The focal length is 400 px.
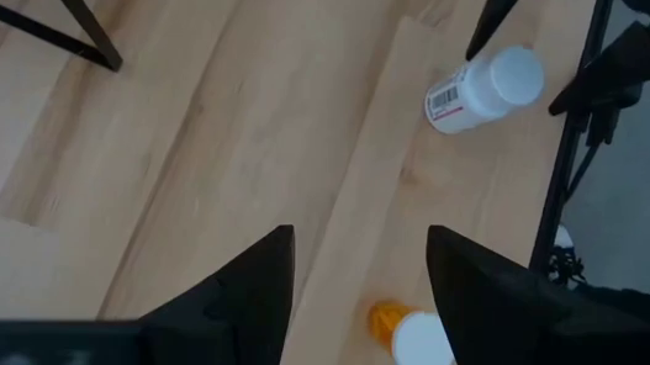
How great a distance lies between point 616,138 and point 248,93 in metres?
1.625

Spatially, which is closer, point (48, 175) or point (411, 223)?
point (48, 175)

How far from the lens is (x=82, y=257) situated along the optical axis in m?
0.290

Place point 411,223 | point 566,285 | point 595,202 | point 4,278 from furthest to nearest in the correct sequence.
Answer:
point 595,202, point 566,285, point 411,223, point 4,278

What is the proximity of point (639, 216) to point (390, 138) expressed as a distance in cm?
158.7

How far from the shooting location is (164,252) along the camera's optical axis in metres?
0.303

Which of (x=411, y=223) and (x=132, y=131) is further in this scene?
(x=411, y=223)

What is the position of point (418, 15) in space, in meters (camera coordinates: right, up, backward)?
(0.088, 0.156, -0.369)

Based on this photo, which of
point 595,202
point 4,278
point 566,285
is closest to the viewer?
point 4,278

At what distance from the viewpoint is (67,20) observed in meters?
0.299

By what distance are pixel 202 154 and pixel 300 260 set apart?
115 millimetres

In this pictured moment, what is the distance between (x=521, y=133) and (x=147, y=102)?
338mm

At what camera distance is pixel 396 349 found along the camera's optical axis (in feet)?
0.896

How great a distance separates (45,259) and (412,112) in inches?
12.29

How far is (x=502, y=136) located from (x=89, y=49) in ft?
1.189

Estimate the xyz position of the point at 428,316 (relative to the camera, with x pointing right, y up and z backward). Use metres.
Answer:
(0.073, -0.094, -0.281)

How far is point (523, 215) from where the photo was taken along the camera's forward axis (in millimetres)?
380

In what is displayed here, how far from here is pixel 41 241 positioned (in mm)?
284

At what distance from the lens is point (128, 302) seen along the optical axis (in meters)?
0.295

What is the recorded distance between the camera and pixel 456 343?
8.7cm

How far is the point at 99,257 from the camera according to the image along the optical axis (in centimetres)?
29.3

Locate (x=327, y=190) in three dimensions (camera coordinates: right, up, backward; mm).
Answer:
(2, -7, -337)

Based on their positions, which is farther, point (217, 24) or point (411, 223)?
point (411, 223)
